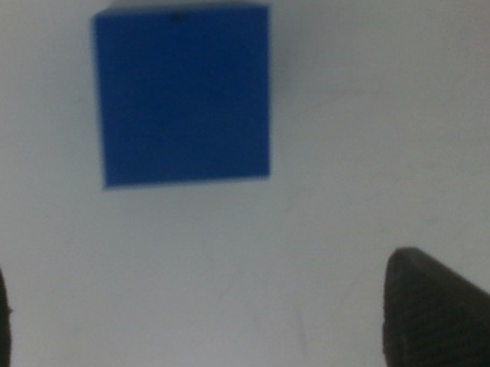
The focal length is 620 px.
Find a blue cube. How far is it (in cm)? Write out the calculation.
Pixel: (183, 55)
Edges: (179, 5), (190, 180)
Apparent size = sqrt((190 - 179)^2 + (180 - 5)^2) = 175 px
True size ≈ 5.0 cm
Distance from the camera = focal length * true size / apparent size = 620 * 5.0 / 175 = 17.7 cm
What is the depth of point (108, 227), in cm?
24.1
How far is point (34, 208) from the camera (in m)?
0.238
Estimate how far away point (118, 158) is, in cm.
17.8
